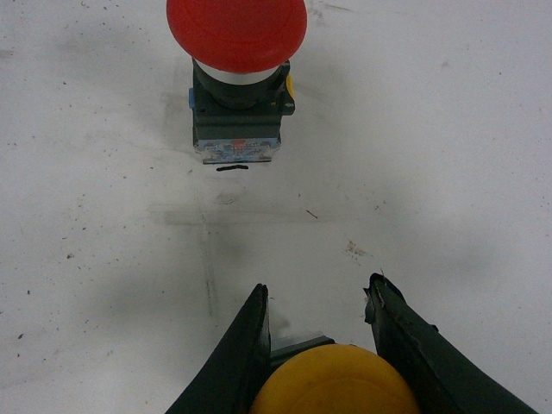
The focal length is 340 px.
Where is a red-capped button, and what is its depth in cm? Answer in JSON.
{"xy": [236, 35], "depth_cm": 9.1}
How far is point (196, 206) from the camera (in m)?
0.158
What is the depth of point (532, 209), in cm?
18.2
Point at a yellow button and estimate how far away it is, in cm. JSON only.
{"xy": [333, 384], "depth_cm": 6.8}
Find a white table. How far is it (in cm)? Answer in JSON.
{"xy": [431, 130], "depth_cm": 18.6}
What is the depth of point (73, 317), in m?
0.139
